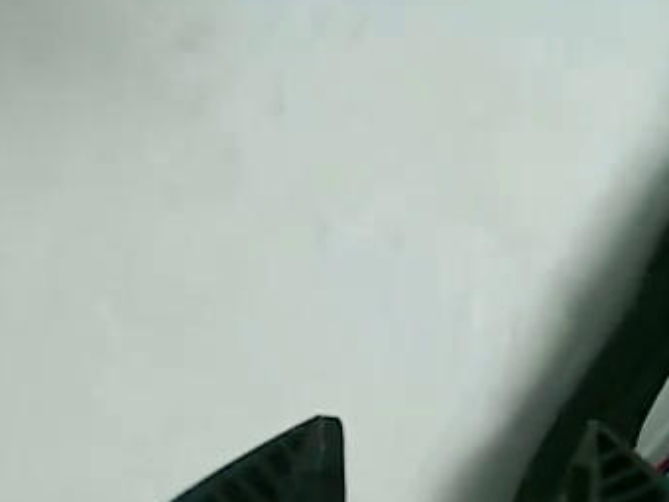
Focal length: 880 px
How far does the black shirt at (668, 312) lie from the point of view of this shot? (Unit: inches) Estimated at 10.8 inches.
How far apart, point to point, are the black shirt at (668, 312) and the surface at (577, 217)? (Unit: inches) About 1.7 inches.
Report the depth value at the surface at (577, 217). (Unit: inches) Close to 11.4 inches.
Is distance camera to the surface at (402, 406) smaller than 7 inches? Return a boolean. false
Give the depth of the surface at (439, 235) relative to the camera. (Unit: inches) That's 11.0 inches.
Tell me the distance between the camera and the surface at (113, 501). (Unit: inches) The surface at (113, 501) sits about 9.9 inches away.
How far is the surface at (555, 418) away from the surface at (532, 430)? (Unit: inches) About 0.4 inches.
